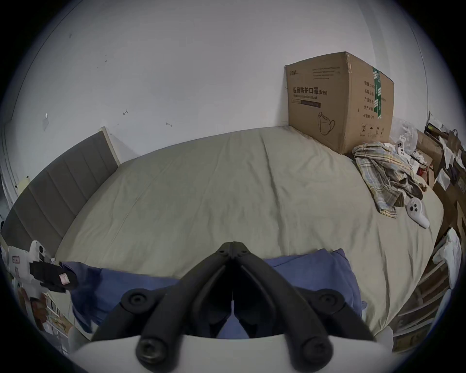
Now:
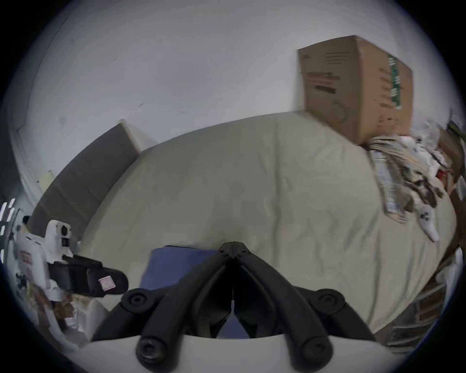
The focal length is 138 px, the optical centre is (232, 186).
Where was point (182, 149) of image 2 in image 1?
[165, 161]
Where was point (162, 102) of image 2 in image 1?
[147, 112]
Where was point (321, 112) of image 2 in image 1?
[304, 125]
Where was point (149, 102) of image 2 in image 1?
[133, 110]
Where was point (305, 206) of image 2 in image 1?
[306, 212]
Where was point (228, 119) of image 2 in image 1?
[212, 133]
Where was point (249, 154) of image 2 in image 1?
[239, 165]
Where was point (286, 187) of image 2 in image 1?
[283, 196]
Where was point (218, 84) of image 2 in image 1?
[204, 97]
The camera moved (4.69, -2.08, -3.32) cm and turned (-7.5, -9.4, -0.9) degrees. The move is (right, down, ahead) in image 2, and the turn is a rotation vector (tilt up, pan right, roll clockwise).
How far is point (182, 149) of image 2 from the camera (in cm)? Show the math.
Same point in image 1: (165, 161)
Lens distortion: too large to triangulate
Estimated depth ≈ 77.5 cm
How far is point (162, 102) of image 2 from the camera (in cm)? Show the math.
Same point in image 1: (147, 112)
Lens distortion: too large to triangulate
Estimated depth ≈ 84.7 cm
